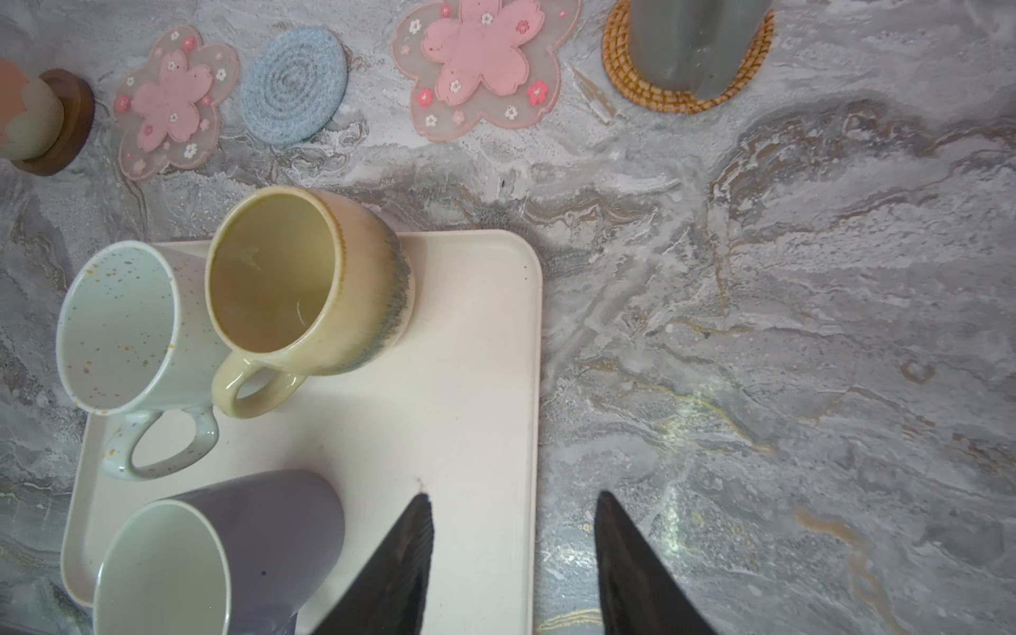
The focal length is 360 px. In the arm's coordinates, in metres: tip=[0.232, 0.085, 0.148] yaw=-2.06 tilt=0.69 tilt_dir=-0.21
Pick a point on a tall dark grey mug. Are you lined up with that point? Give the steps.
Tall dark grey mug: at (689, 38)
Where the gripper would land if lowered vertically: (556, 437)
Offset right in the image ≈ 0.086 m
Offset up in the image ≈ 0.207 m
Image right, in the arm's axes = (cos(yaw), sin(yaw)) = (cos(-2.06), sin(-2.06)) = (-0.470, -0.883)
Image up, in the arm's axes = (-sin(yaw), cos(yaw)) = (0.883, -0.470)
Move = offset right · image right + offset up · image up = 0.086 · (-0.470, -0.883) + 0.207 · (0.883, -0.470) = (0.142, -0.173) m
Target = tip + move = (0.232, 0.085) + (0.142, -0.173) = (0.374, -0.088) m
Length of the move = √(0.142² + (-0.173)²) = 0.224 m
Lined up (within 0.02 m)? 0.224 ≥ 0.02, so no
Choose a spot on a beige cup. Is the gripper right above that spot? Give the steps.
Beige cup: at (308, 274)
Where the gripper would land if lowered vertically: (556, 437)
Offset right in the image ≈ -0.159 m
Offset up in the image ≈ 0.101 m
Image right, in the arm's axes = (cos(yaw), sin(yaw)) = (cos(-2.06), sin(-2.06)) = (-0.470, -0.883)
Image up, in the arm's axes = (-sin(yaw), cos(yaw)) = (0.883, -0.470)
Move = offset right · image right + offset up · image up = -0.159 · (-0.470, -0.883) + 0.101 · (0.883, -0.470) = (0.164, 0.093) m
Target = tip + move = (0.232, 0.085) + (0.164, 0.093) = (0.396, 0.178) m
Length of the move = √(0.164² + 0.093²) = 0.189 m
Lined up (within 0.02 m)? 0.189 ≥ 0.02, so no
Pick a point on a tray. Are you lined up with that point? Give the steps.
Tray: at (432, 428)
Where the gripper would land if lowered vertically: (556, 437)
Offset right in the image ≈ -0.084 m
Offset up in the image ≈ 0.004 m
Image right, in the arm's axes = (cos(yaw), sin(yaw)) = (cos(-2.06), sin(-2.06)) = (-0.470, -0.883)
Image up, in the arm's axes = (-sin(yaw), cos(yaw)) = (0.883, -0.470)
Move = offset right · image right + offset up · image up = -0.084 · (-0.470, -0.883) + 0.004 · (0.883, -0.470) = (0.043, 0.072) m
Target = tip + move = (0.232, 0.085) + (0.043, 0.072) = (0.275, 0.157) m
Length of the move = √(0.043² + 0.072²) = 0.084 m
Lined up (within 0.02 m)? 0.084 ≥ 0.02, so no
